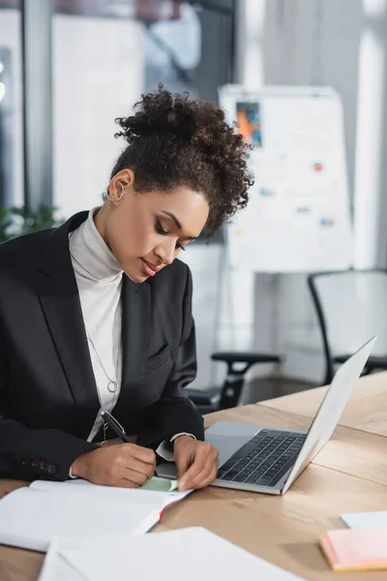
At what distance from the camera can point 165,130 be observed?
1.47 meters

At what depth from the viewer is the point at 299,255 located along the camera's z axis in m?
4.28

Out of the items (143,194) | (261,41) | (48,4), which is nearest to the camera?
(143,194)

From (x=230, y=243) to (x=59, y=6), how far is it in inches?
61.0

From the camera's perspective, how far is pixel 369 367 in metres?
2.87

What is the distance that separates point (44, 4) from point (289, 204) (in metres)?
1.67

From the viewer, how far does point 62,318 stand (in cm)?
152

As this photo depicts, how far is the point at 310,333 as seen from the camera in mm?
4879

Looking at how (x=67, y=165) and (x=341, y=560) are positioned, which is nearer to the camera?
(x=341, y=560)

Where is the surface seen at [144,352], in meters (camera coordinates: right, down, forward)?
(-0.11, 0.13, 1.65)

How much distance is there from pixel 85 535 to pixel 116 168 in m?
0.74

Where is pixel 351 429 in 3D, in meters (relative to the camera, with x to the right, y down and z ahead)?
(0.35, 0.31, 1.69)

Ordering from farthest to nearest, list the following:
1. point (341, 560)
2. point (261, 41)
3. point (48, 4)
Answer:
point (261, 41) → point (48, 4) → point (341, 560)

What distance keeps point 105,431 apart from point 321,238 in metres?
2.89

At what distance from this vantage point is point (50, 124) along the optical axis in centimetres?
401

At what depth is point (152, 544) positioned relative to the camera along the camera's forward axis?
1038 mm

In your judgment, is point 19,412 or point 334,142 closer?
point 19,412

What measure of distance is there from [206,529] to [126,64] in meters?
3.64

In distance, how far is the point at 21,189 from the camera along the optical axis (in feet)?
13.3

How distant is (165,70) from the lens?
4.52 meters

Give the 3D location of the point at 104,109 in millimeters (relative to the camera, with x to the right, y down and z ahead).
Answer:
(-499, -1007, 4277)

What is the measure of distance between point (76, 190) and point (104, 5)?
3.40 ft

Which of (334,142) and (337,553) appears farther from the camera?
(334,142)
